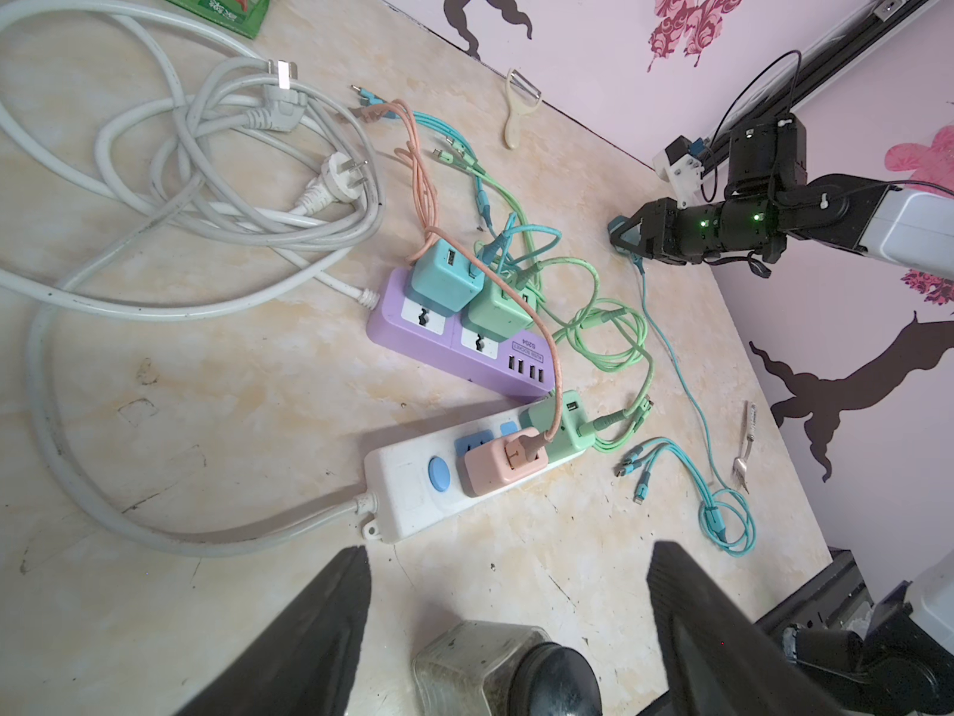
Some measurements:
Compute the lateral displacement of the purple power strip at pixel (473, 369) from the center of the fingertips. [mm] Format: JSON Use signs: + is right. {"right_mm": -24}
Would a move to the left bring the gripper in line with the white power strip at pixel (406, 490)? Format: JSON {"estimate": true}
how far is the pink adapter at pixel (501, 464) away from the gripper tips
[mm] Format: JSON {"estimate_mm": 141}
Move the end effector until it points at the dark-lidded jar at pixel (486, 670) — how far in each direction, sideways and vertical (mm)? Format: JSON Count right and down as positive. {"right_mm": -8, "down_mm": 118}
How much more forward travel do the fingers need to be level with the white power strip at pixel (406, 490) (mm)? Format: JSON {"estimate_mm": 116}
